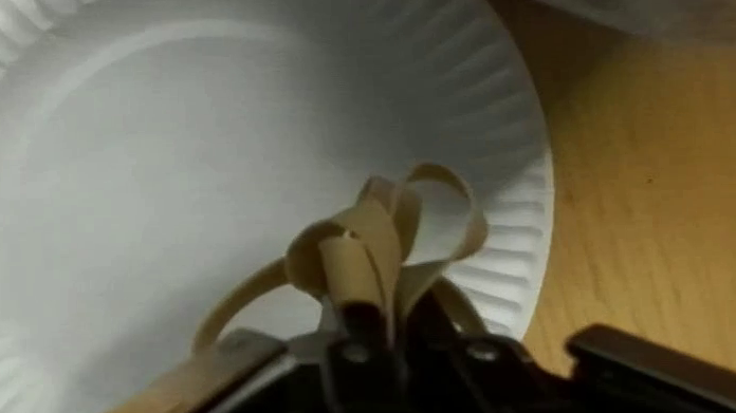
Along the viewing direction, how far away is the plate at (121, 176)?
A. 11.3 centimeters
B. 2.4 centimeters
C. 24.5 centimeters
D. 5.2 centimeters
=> C
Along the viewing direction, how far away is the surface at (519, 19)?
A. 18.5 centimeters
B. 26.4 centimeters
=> B
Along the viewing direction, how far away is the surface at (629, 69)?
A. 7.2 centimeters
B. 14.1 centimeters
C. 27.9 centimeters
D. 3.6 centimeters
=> C
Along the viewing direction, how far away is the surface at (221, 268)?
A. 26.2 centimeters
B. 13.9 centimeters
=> A
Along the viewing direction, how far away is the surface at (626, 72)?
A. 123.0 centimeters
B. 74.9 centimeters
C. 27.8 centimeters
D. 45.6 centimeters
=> C
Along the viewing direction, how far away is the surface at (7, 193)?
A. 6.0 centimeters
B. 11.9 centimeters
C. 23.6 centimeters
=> C
